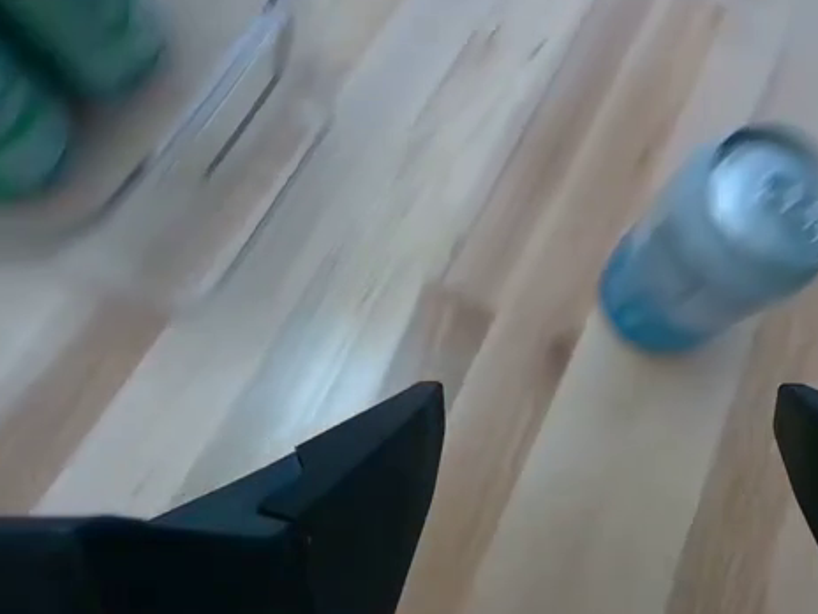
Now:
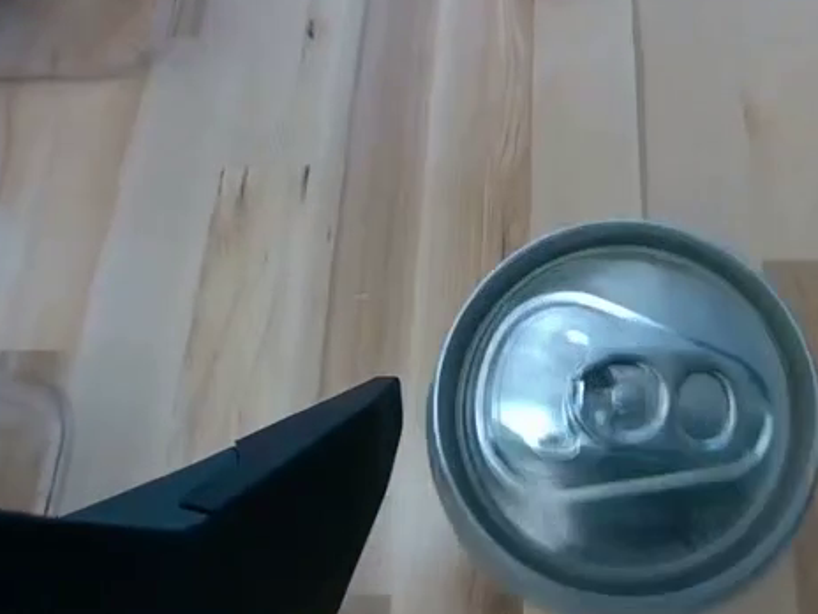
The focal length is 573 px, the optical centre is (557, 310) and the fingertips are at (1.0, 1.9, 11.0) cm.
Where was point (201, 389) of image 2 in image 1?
[424, 140]
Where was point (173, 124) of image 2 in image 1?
out of view
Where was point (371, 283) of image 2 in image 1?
[551, 140]
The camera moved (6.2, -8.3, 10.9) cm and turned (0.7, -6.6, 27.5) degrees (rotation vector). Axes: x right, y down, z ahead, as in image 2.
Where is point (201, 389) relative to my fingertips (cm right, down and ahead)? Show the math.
Same point in image 1: (424, 140)
Lens distortion: small
Corrected for the turn = (424, 140) rotated by (-0.7, 6.6, -27.5) degrees = (430, 215)
Parallax in x = 430 − 201 = 229 px
Pixels from centre = 430 − 557 = -127 px
Depth = (focal length × move right − pixels from centre × move ahead) / parallax = (573 × 6.2 − (-127) × 10.9) / 229 = (3552.6 − (-1384.3)) / 229 = 4936.9 / 229 = 21.6 cm
Right of the camera = (x − centre x) × depth / focal length = (201 − 557) × 21.6 / 573 = -13.4 cm
Down from the camera = (y − centre y) × depth / focal length = (389 − 310) × 21.6 / 573 = 3.0 cm
From the fingertips = (right, down, depth) − fingertips = (-13.4, 3.0, 21.6) − (1.0, 1.9, 11.0) = (-14.4, 1.1, 10.6) cm
Is that point where the fingertips would close? no
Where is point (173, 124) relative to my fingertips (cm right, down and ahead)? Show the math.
Same point in image 1: out of view, so can't triangulate
Depth ≈ 24.8 cm
Right of the camera ≈ -16.8 cm
Down from the camera ≈ -8.2 cm
From the fingertips = (right, down, depth) − fingertips = (-16.8, -8.2, 24.8) − (1.0, 1.9, 11.0) = (-17.8, -10.1, 13.8) cm
Is that point where the fingertips would close? no
